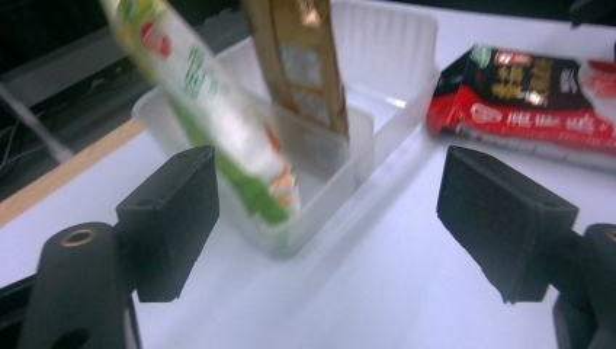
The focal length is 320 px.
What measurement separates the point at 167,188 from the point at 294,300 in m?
0.16

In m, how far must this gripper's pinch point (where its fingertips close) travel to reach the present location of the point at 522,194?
0.06

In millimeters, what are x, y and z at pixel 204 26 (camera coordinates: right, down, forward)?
(-766, -1090, 2313)

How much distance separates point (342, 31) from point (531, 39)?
26.8 cm

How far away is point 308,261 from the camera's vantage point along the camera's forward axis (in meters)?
0.23

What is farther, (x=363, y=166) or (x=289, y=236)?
(x=363, y=166)

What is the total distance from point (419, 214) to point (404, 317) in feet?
0.27

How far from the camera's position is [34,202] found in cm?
31.4

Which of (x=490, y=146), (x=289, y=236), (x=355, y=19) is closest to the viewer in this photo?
(x=289, y=236)

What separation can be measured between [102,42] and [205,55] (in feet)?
5.50

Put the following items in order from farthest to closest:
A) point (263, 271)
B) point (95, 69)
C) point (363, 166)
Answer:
point (95, 69) > point (363, 166) > point (263, 271)

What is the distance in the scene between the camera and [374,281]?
0.705 ft

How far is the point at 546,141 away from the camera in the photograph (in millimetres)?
250

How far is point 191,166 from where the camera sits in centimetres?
8.7

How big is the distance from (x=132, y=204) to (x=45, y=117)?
84.52 inches

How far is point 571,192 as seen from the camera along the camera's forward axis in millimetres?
245

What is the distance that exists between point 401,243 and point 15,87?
5.514 ft

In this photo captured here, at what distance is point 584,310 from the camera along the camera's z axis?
0.06 meters

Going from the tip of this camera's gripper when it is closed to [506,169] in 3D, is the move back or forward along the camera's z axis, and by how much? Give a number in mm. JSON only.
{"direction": "back", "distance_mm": 23}

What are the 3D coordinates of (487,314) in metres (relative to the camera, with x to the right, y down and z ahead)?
(0.110, 0.086, 0.193)

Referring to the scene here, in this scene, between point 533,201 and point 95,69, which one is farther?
point 95,69

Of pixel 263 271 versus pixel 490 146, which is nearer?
pixel 263 271

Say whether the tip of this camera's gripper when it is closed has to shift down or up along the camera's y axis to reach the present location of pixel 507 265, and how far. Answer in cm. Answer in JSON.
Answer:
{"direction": "down", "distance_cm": 2.7}

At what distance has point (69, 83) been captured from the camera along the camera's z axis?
1423mm

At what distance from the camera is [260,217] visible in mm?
200

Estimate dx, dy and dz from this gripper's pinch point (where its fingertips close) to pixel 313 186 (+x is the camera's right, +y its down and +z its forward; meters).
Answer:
(0.000, 0.015, 0.169)

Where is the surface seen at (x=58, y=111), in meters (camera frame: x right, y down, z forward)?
(-1.374, -0.351, 1.724)
